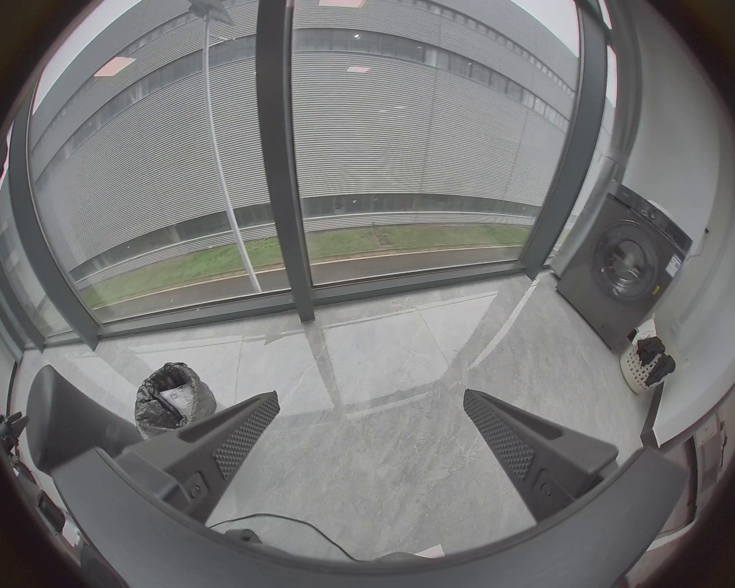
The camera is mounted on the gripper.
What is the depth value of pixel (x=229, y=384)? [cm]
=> 60.1 cm
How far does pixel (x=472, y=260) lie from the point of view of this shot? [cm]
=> 110.9 cm
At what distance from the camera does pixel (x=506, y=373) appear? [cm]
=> 66.5 cm
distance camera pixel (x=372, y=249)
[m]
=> 0.883 m
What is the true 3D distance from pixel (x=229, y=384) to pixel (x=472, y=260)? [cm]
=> 136.4 cm
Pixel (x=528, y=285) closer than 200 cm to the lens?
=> yep
